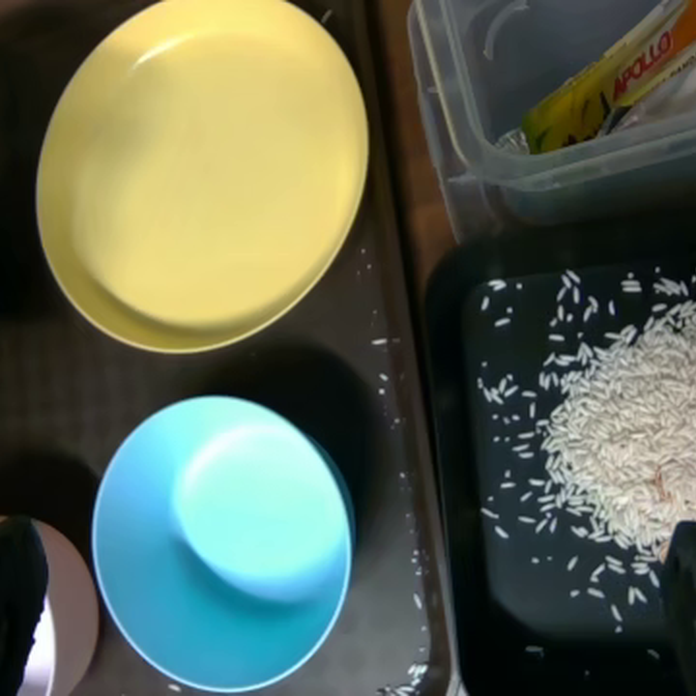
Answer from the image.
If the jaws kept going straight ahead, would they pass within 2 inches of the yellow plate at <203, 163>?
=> No.
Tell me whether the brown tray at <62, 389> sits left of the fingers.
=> Yes.
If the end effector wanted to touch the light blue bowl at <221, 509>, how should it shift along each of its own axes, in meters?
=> 0.062 to the left, 0.128 down, 0.172 forward
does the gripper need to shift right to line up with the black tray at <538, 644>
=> Yes.
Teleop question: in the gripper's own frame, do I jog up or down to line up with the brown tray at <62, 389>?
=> down
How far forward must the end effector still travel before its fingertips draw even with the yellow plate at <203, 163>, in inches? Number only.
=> 10.4
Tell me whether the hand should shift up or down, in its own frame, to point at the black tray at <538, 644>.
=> down
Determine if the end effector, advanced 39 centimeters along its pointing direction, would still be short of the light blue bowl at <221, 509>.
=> No.
